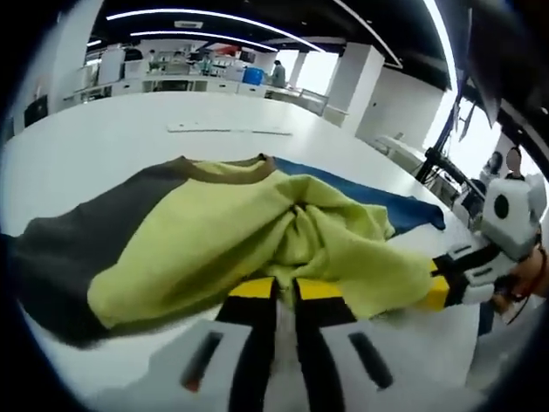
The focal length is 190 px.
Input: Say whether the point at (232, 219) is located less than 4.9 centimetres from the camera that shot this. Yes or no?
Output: no
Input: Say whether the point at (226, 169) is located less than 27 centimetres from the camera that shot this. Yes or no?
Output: yes
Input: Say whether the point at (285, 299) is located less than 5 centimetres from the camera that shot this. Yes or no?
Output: no
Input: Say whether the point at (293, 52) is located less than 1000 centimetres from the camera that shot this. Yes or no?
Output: yes
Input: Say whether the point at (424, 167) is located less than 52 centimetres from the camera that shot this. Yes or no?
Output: no
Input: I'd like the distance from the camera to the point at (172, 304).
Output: ~0.089 metres
